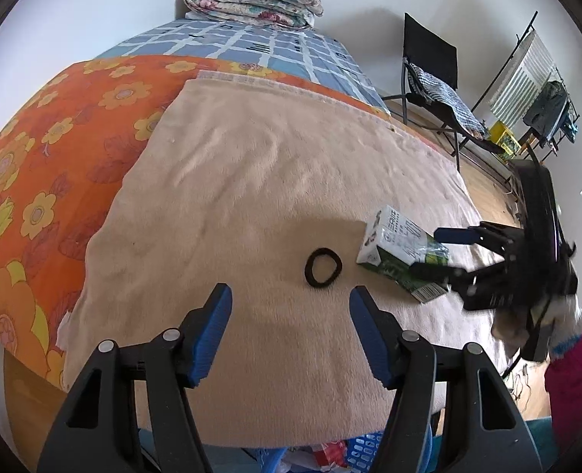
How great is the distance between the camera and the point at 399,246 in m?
0.213

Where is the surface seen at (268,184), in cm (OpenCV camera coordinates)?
(-2.5, -5.7, 25.3)

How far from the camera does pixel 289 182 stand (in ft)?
0.864

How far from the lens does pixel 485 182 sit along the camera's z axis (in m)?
1.554

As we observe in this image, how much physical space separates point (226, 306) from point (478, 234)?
0.264m

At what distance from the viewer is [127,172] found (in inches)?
8.64

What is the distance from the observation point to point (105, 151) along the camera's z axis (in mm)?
221

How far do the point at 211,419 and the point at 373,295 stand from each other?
0.191 metres

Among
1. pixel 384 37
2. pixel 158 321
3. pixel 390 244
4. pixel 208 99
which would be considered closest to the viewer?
pixel 158 321

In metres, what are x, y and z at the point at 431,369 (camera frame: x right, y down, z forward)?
(0.044, 0.042, 0.056)

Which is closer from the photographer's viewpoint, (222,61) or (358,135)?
(358,135)

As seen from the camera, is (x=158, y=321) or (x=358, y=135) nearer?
(x=158, y=321)

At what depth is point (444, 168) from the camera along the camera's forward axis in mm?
459

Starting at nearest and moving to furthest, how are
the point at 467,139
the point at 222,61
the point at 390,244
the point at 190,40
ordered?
the point at 390,244
the point at 222,61
the point at 190,40
the point at 467,139

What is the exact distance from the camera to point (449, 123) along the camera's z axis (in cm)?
83.9

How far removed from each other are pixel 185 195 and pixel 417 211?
0.321 meters

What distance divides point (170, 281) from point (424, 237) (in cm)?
25.4

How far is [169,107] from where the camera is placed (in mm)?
273

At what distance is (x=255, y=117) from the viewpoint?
1.011 feet

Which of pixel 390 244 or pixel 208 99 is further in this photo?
pixel 208 99

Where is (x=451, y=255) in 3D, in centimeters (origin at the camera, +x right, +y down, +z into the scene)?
(25.6, 3.2, 31.3)

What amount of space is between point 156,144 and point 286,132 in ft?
0.578

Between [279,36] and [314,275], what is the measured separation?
1.153 m
